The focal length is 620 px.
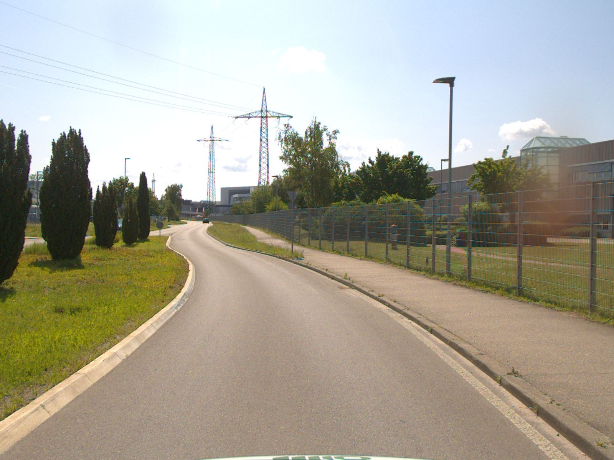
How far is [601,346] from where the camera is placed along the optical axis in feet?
24.9

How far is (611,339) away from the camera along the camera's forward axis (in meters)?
8.04

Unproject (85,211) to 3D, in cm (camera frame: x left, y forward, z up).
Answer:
(679, 1877, 53)

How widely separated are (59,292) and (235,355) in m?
6.78

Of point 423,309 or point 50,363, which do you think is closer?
point 50,363

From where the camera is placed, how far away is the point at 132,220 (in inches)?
1289

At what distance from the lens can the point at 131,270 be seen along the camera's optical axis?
18.0m

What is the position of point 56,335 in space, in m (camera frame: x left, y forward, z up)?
(3.11, 7.62, -1.26)

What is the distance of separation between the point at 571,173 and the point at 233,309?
244ft

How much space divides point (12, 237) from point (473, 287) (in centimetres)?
984

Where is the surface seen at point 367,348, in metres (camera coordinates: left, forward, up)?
(-0.77, 7.99, -1.45)

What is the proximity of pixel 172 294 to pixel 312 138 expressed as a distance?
36.4m

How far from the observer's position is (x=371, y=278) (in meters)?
17.2

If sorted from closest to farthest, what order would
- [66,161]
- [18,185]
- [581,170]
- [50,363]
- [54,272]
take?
[50,363]
[18,185]
[54,272]
[66,161]
[581,170]

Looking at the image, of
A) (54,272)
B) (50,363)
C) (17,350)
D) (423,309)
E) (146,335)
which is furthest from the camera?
(54,272)

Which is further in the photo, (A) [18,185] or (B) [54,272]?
(B) [54,272]

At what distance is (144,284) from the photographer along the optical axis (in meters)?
14.1

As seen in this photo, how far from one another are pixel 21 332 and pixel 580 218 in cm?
858

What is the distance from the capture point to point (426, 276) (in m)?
17.3

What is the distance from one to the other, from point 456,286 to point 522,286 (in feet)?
5.85

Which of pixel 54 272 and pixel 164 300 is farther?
pixel 54 272

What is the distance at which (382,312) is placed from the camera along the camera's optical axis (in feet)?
37.0

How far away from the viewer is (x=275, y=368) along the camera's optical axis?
6.81 m
